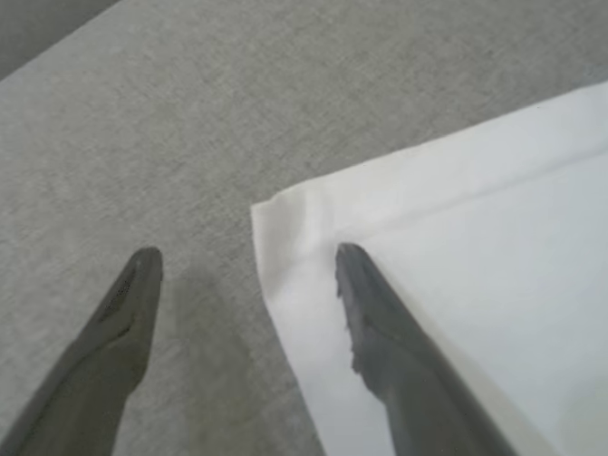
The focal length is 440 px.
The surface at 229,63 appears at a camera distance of 5 in.
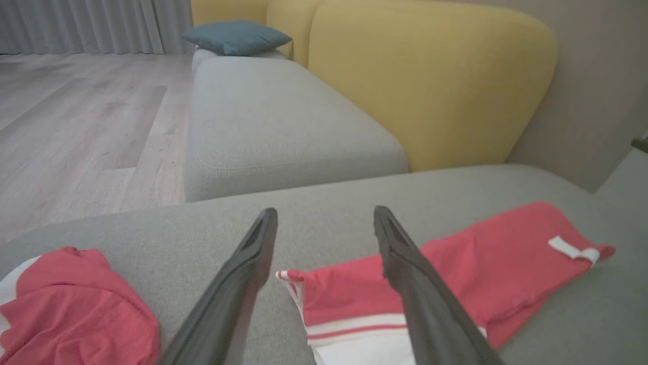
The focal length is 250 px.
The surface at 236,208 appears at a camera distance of 14 in.
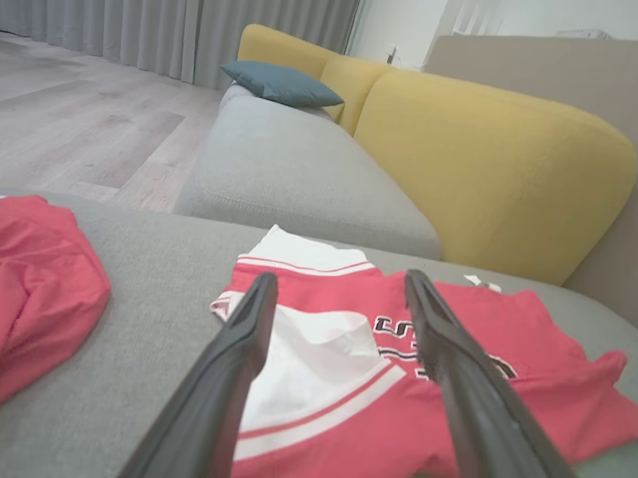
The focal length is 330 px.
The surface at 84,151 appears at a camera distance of 52 in.
